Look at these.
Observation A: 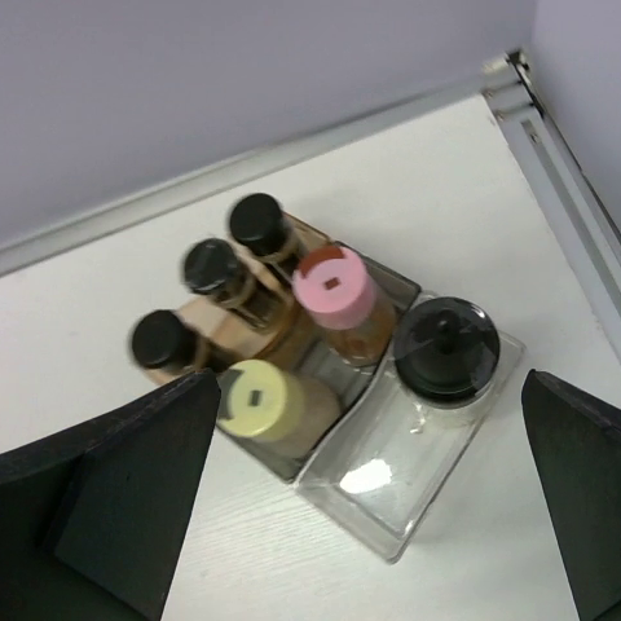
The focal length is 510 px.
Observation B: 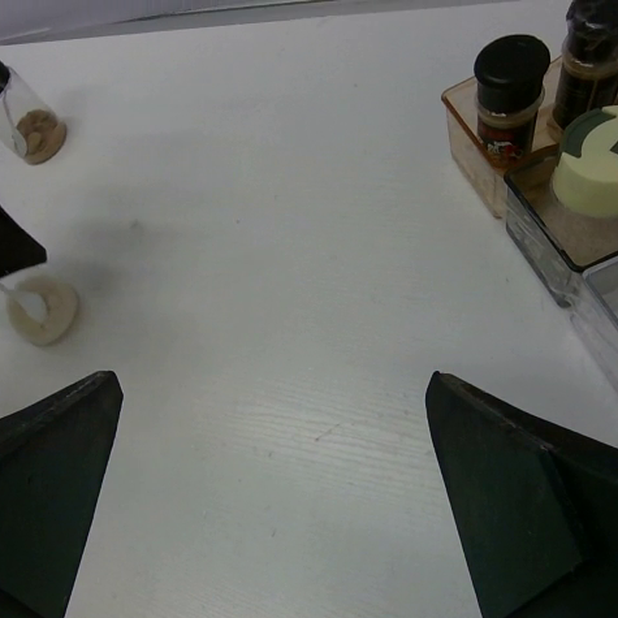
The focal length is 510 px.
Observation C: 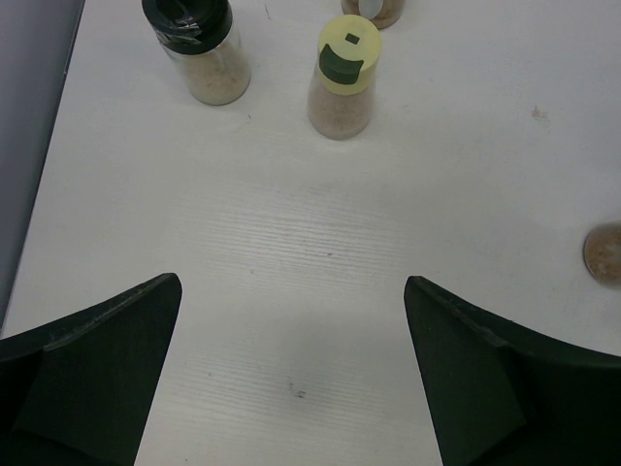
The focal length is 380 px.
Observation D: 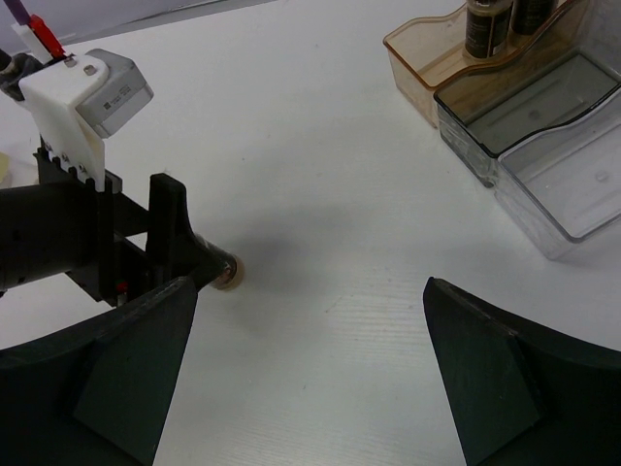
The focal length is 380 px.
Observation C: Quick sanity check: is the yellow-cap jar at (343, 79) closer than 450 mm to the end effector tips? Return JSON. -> {"answer": true}
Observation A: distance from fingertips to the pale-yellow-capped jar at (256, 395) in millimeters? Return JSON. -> {"answer_mm": 170}
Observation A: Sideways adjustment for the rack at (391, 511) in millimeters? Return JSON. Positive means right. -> {"right_mm": 17}
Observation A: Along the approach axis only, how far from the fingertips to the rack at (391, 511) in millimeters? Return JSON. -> {"answer_mm": 49}
